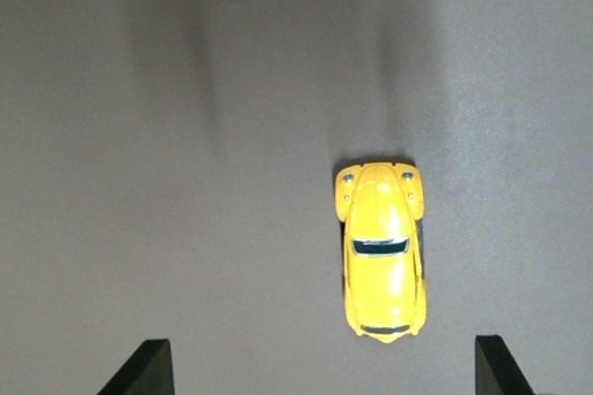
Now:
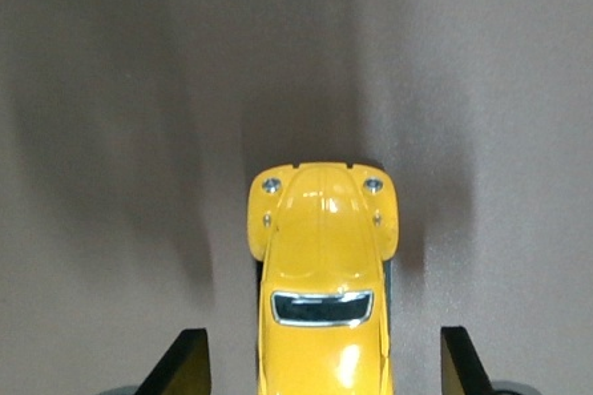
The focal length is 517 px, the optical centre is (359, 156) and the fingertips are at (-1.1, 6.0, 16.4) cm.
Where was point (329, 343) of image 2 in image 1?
[385, 266]
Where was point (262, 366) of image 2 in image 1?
[347, 281]
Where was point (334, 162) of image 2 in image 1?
[384, 162]
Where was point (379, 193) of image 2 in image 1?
[411, 180]
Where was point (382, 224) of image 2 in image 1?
[413, 198]
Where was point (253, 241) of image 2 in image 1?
[339, 210]
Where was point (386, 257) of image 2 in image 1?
[417, 217]
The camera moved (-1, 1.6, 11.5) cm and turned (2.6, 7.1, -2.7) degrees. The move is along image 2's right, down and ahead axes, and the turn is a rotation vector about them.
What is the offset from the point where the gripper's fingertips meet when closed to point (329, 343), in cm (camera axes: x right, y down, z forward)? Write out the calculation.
Match in image 1: (385, 266)
Lens distortion: small
Without the rotation = (385, 266) rotated by (-2.6, -7.1, 2.7) degrees = (315, 291)
Disparity in y = 291 - 343 = -52 px
Pixels from centre = 291 - 156 = 135 px
Depth = (focal length * move down - pixels from centre * move ahead) / disparity = (517 * 1.6 - 135 * 11.5) / (-52) = (827.2 - 1552.5) / (-52) = -725.3 / (-52) = 13.9 cm
Right of the camera = (x - centre x) * depth / focal length = (329 - 359) * 13.9 / 517 = -0.8 cm
Down from the camera = (y - centre y) * depth / focal length = (343 - 156) * 13.9 / 517 = 5.0 cm
Offset = (right, down, depth) - fingertips = (-0.8, 5.0, 13.9) - (-1.1, 6.0, 16.4) = (0.3, -1.0, -2.5) cm
Would closing now pinch that exact spot? maybe
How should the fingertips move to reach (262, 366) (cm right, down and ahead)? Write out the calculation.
Match in image 1: (347, 281)
Lens distortion: small
Without the rotation = (347, 281) rotated by (-2.6, -7.1, 2.7) degrees = (275, 305)
Disparity in y = 305 - 366 = -61 px
Pixels from centre = 305 - 156 = 149 px
Depth = (focal length * move down - pixels from centre * move ahead) / disparity = (517 * 1.6 - 149 * 11.5) / (-61) = (827.2 - 1713.5) / (-61) = -886.3 / (-61) = 14.5 cm
Right of the camera = (x - centre x) * depth / focal length = (262 - 359) * 14.5 / 517 = -2.7 cm
Down from the camera = (y - centre y) * depth / focal length = (366 - 156) * 14.5 / 517 = 5.9 cm
Offset = (right, down, depth) - fingertips = (-2.7, 5.9, 14.5) - (-1.1, 6.0, 16.4) = (-1.6, -0.1, -1.9) cm
Would closing now pinch that exact spot? yes
